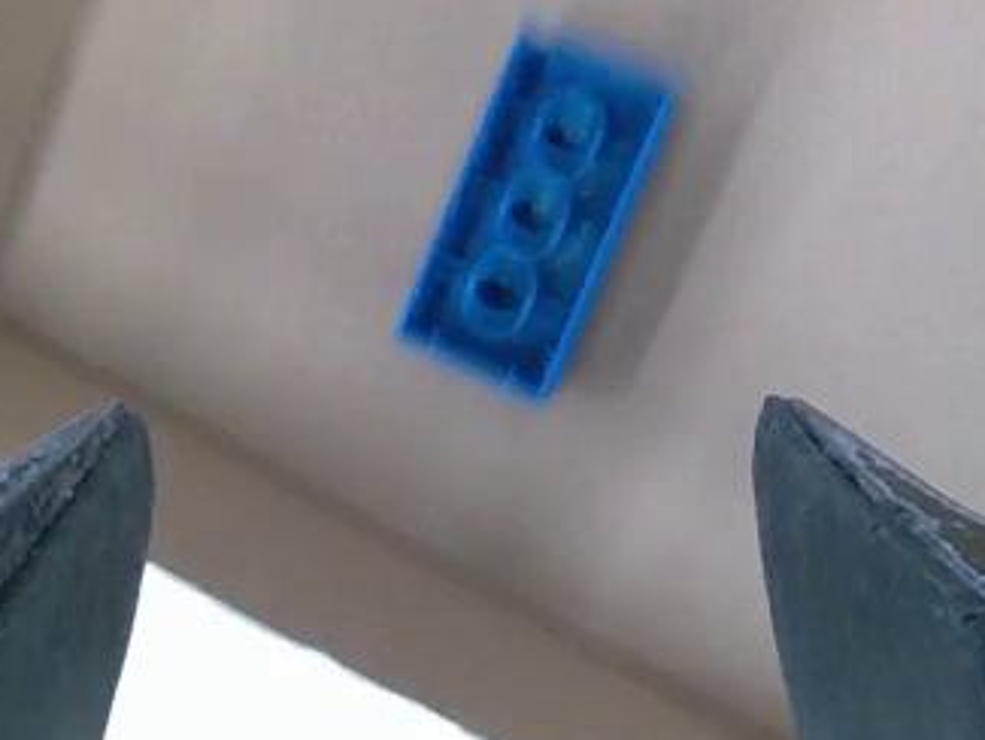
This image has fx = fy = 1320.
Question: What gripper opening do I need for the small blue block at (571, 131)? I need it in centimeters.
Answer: ~3.5 centimeters.

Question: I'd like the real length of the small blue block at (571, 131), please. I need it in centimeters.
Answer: ~6.6 centimeters.

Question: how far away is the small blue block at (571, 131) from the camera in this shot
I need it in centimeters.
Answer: ~25.2 centimeters.

